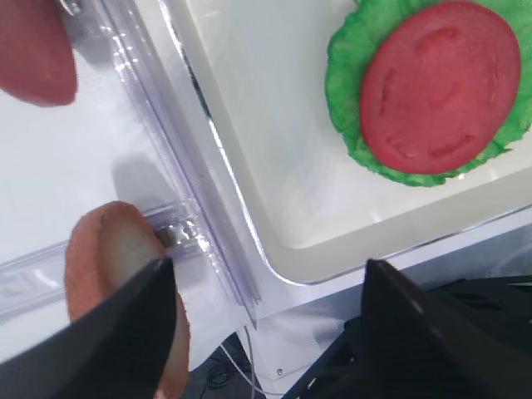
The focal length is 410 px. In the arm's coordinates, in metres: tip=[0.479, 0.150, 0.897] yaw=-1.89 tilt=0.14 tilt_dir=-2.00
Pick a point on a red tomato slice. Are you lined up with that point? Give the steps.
Red tomato slice: at (440, 86)
Going straight down, the gripper lands at: (238, 153)
Gap right in the image ≈ 0.095 m
Gap up in the image ≈ 0.039 m
Image right, in the arm's axes = (cos(yaw), sin(yaw)) = (cos(-1.89), sin(-1.89)) = (-0.314, -0.949)
Image up, in the arm's axes = (-sin(yaw), cos(yaw)) = (0.949, -0.314)
Move = gap right · image right + gap up · image up = 0.095 · (-0.314, -0.949) + 0.039 · (0.949, -0.314) = (0.007, -0.102) m
Goal = tip + move = (0.479, 0.150) + (0.007, -0.102) = (0.486, 0.048) m
Distance to move = √(0.007² + (-0.102)²) = 0.102 m
Lined up (within 0.02 m)? 0.102 ≥ 0.02, so no
